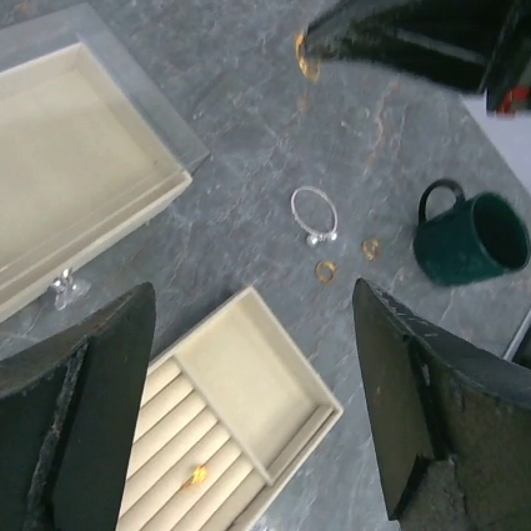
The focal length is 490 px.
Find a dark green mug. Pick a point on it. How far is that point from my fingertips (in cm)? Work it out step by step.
Where the fingertips would meet: at (252, 294), depth ≈ 14.9 cm
Dark green mug: at (474, 243), depth ≈ 47.9 cm
Forward = object depth - fingertip depth = 47.9 - 14.9 = 33.0 cm
Right of the fingertips ≈ 21.3 cm
Down from the fingertips ≈ -0.8 cm
Total distance = √(forward² + right² + down²) = √(33.0² + 21.3² + (-0.8)²) = 39.3 cm
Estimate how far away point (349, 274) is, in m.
0.496
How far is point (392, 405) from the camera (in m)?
0.109
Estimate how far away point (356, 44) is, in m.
0.211
